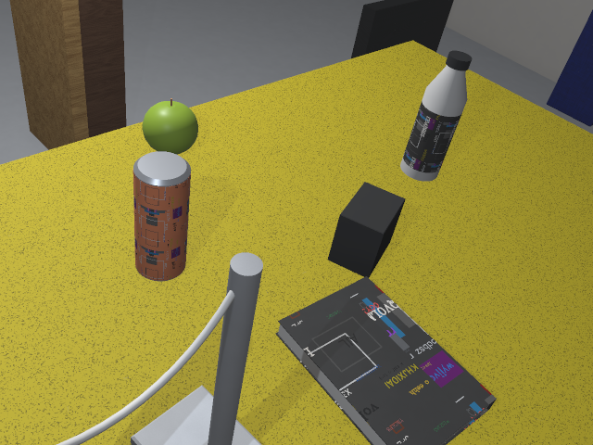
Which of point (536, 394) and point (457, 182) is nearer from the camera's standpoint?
point (536, 394)

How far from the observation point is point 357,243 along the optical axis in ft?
2.136

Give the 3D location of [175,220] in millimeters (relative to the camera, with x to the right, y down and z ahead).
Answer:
(-117, -2, 568)

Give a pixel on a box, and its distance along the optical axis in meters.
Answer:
(365,229), 0.635 meters

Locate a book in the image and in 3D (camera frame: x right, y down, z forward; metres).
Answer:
(384, 368), at (0.083, 0.138, 0.556)

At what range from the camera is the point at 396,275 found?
68.5cm

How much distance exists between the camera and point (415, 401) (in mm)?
534

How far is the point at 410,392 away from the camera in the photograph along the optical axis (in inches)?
21.29

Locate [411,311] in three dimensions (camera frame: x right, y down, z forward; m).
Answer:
(0.127, 0.097, 0.646)

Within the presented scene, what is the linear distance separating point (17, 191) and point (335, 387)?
436 mm

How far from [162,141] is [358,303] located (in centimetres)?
33.1

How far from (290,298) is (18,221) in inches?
12.36

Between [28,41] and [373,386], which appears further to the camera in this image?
[28,41]

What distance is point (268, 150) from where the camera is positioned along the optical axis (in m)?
0.837

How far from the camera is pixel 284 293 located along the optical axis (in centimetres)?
63.6

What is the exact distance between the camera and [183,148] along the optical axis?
2.527 ft

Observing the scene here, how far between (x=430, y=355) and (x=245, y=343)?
0.278 meters

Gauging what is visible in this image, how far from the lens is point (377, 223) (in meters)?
0.638

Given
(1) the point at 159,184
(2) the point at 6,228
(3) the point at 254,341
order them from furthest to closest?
(2) the point at 6,228, (3) the point at 254,341, (1) the point at 159,184
